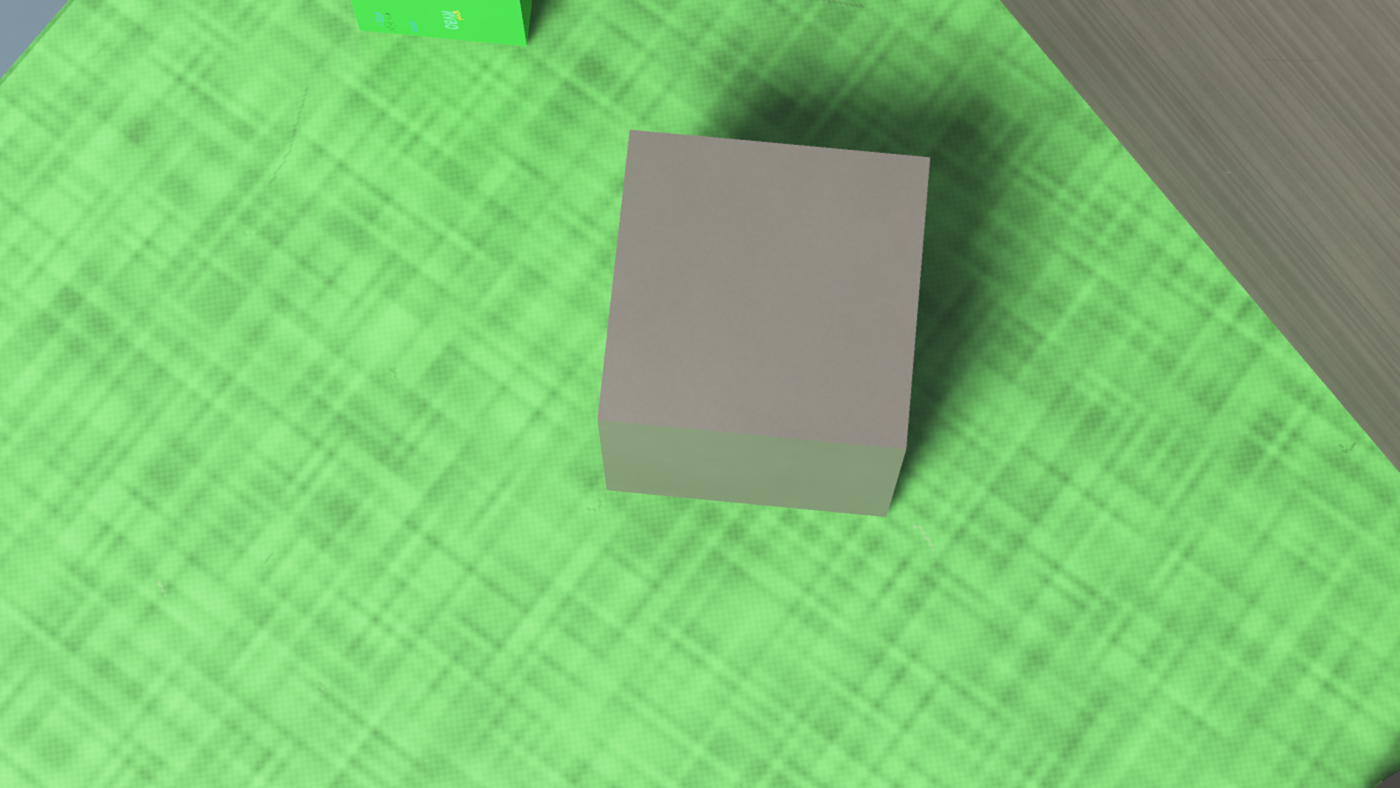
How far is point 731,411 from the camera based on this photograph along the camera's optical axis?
547 mm

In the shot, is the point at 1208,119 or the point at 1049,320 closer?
the point at 1208,119

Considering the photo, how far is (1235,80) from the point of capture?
548 millimetres

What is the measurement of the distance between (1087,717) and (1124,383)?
7.2 centimetres

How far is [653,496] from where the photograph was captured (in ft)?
1.978

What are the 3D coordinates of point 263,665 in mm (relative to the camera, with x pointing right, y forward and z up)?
(-90, 593, -56)

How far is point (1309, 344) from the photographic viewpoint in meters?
0.602

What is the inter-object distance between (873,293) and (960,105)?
0.288 feet

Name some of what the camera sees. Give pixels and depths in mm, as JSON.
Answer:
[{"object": "block", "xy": [762, 323], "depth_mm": 551}]

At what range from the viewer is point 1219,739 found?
1.934ft

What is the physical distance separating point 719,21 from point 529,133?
4.9cm

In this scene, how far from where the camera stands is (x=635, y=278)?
55.4 centimetres

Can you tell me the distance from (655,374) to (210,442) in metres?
0.111

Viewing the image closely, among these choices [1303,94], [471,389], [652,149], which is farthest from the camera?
[471,389]

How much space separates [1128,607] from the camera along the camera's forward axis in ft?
1.958

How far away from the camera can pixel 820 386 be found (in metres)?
0.548

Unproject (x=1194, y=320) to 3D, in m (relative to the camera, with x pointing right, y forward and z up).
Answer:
(0.105, 0.613, 0.016)

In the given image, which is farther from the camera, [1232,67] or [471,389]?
[471,389]
